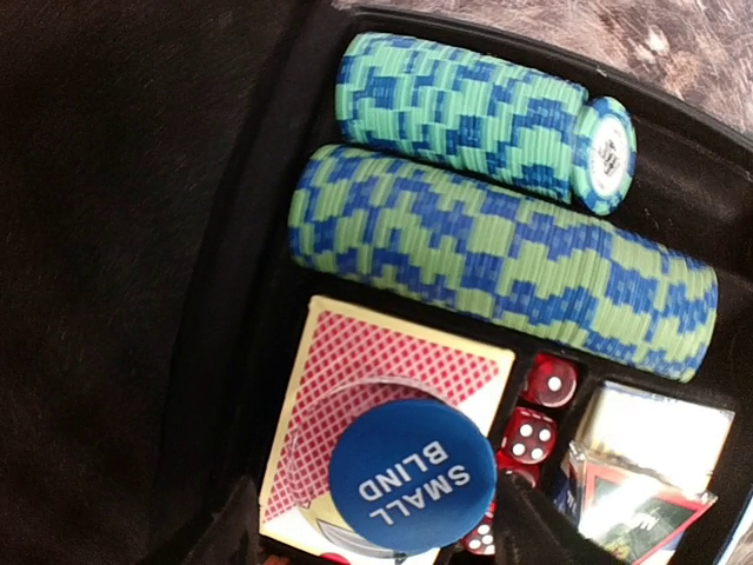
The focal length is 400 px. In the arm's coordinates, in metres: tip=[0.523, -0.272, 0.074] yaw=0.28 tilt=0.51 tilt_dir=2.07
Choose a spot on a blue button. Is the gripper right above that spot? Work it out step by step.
Blue button: at (412, 465)
Spot straight below the gripper: (381, 478)
Gap right in the image ≈ 0.008 m
Gap up in the image ≈ 0.004 m
Image right, in the arm's axes = (cos(yaw), sin(yaw)) = (cos(0.28), sin(0.28)) = (0.961, 0.276)
Image up, in the arm's axes = (-sin(yaw), cos(yaw)) = (-0.276, 0.961)
Move = gap right · image right + gap up · image up = 0.008 · (0.961, 0.276) + 0.004 · (-0.276, 0.961) = (0.007, 0.006) m
New position = tip + move = (0.523, -0.272) + (0.007, 0.006) = (0.530, -0.266) m
Length of the move = √(0.007² + 0.006²) = 0.009 m
Lined up (within 0.02 m)? 0.009 < 0.02, so yes
